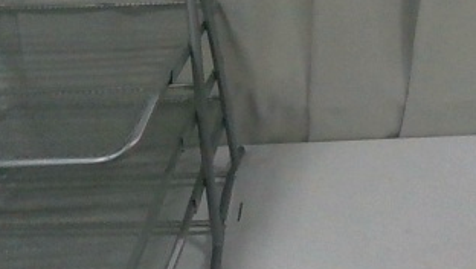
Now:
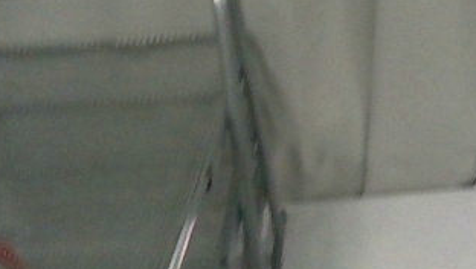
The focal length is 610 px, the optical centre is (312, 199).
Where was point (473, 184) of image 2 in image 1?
[396, 136]
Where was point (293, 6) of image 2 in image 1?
out of view
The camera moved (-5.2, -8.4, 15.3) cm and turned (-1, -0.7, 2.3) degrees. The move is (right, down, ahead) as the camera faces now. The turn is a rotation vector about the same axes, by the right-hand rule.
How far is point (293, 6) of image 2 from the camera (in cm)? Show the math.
Same point in image 1: out of view, so can't triangulate
Estimated depth ≈ 50.6 cm
